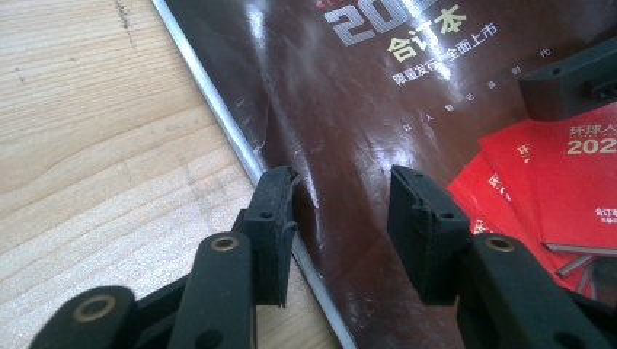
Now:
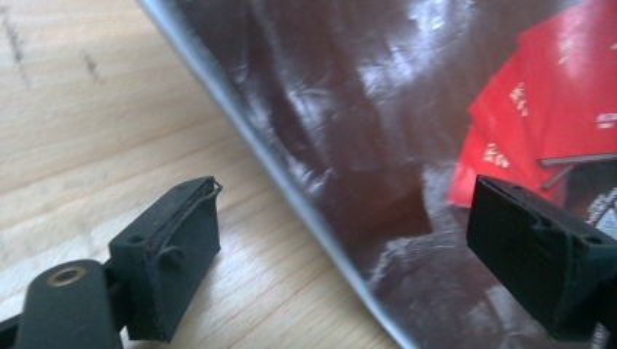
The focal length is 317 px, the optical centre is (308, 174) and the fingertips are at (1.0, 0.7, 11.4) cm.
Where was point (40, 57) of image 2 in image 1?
[140, 26]
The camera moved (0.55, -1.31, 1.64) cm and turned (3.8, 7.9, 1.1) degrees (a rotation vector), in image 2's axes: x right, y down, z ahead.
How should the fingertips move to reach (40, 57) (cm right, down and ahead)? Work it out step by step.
Same point in image 1: (140, 26)
Lens distortion: small
Without the rotation = (140, 26) rotated by (-3.8, -7.9, -1.1) degrees = (82, 43)
Shift in x = 82 - 40 = 42 px
Pixels from centre = 82 - 308 = -226 px
Depth = (focal length * move right - pixels from centre * move ahead) / shift = (317 * 0.55 - (-226) * 1.64) / 42 = (174.35 - (-370.64)) / 42 = 544.99 / 42 = 13.0 cm
Right of the camera = (x - centre x) * depth / focal length = (40 - 308) * 13.0 / 317 = -11.0 cm
Down from the camera = (y - centre y) * depth / focal length = (57 - 174) * 13.0 / 317 = -4.8 cm
Offset = (right, down, depth) - fingertips = (-11.0, -4.8, 13.0) - (1.0, 0.7, 11.4) = (-12.0, -5.5, 1.6) cm
If I closed now, would that point be between the fingertips? no
